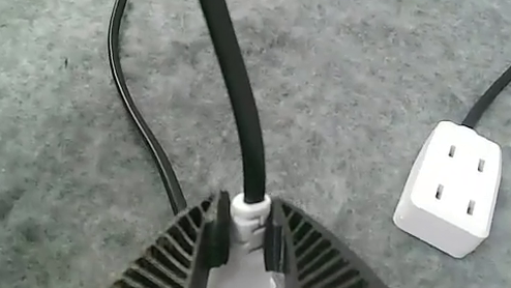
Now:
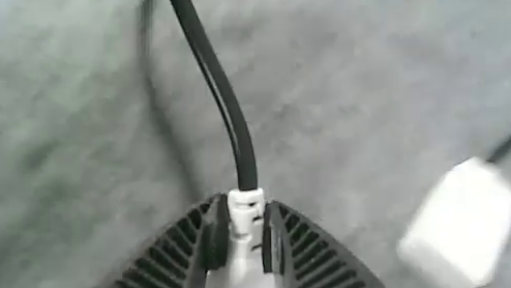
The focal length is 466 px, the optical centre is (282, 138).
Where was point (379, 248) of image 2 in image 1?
[371, 227]
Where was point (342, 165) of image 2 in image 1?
[318, 153]
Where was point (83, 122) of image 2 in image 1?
[48, 163]
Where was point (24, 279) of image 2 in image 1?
out of view
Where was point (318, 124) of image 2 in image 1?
[286, 120]
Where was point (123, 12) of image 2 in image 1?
[75, 53]
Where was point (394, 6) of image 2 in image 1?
out of view
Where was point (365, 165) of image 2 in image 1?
[341, 149]
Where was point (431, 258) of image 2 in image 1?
[423, 222]
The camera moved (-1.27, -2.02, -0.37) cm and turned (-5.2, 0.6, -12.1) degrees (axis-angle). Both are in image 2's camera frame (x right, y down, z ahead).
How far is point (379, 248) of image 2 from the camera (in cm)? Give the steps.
In image 1: (371, 227)
Lens distortion: small
Corrected for the turn = (371, 227) rotated by (5.2, -0.6, 12.1) degrees = (349, 200)
Parallax in y = 200 - 248 = -48 px
Pixels from centre = 200 - 138 = 62 px
Depth = (focal length * move down - pixels from centre * move ahead) / parallax = (466 * (-2.02) - 62 * (-0.37)) / (-48) = (-941.32 - (-22.94)) / (-48) = -918.38 / (-48) = 19.1 cm
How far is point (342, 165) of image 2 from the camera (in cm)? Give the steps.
In image 1: (318, 153)
Lens distortion: small
Corrected for the turn = (318, 153) rotated by (5.2, -0.6, 12.1) degrees = (314, 118)
Parallax in y = 118 - 165 = -47 px
Pixels from centre = 118 - 138 = -20 px
Depth = (focal length * move down - pixels from centre * move ahead) / parallax = (466 * (-2.02) - (-20) * (-0.37)) / (-47) = (-941.32 - 7.4) / (-47) = -948.72 / (-47) = 20.2 cm
